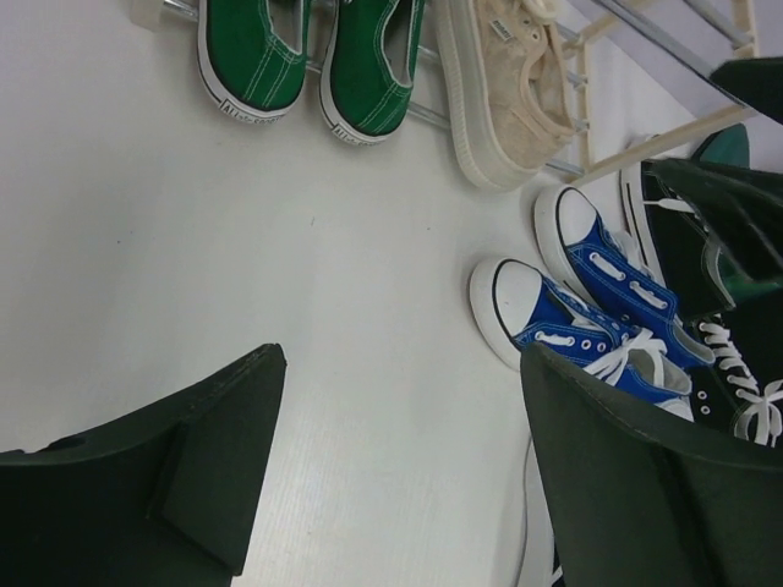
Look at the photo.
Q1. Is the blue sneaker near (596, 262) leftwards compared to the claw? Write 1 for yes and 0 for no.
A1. 0

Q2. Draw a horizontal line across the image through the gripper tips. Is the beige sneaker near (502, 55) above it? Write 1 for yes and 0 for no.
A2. 1.

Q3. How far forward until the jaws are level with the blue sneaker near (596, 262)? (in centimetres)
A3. Approximately 25.3 cm.

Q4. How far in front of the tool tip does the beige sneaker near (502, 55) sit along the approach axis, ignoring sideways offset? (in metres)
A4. 0.315 m ahead.

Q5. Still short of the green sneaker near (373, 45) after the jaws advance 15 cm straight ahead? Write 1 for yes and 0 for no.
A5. 1

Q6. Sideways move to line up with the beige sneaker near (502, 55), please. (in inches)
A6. For the beige sneaker near (502, 55): 3.2 in right.

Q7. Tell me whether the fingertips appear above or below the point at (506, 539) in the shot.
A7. In the shot, the fingertips are above the point at (506, 539).

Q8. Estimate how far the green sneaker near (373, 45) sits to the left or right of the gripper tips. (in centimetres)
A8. 2.0 cm left or so.

